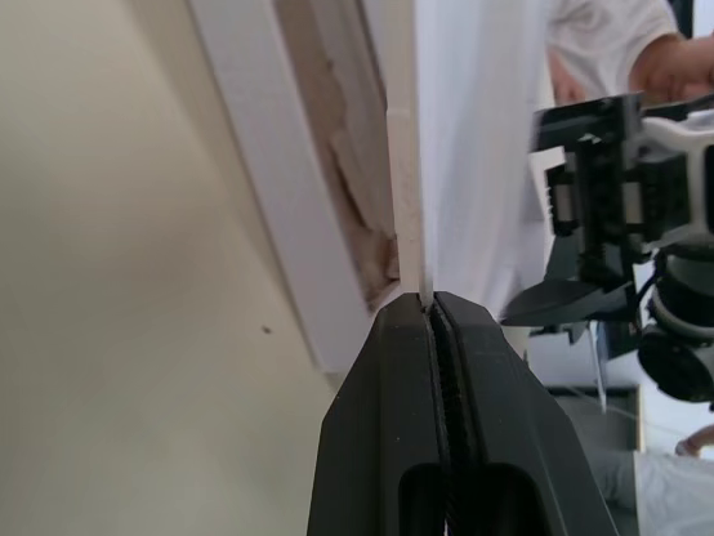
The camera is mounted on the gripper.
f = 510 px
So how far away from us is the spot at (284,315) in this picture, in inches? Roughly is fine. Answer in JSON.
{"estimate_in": 8}
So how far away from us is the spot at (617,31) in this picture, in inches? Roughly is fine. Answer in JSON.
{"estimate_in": 33}
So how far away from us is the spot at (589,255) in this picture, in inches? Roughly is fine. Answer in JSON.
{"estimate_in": 9}
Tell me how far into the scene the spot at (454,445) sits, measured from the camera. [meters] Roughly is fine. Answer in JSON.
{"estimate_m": 0.06}
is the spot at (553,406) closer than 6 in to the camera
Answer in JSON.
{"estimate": true}
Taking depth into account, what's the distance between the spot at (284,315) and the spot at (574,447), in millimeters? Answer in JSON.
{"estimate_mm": 158}
